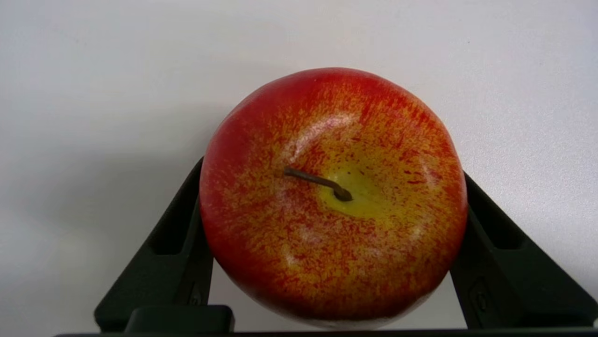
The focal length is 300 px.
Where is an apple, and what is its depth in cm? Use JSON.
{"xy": [337, 259], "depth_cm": 6.8}
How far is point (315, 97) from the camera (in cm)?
7.6
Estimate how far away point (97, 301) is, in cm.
13.6
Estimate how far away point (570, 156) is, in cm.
13.9
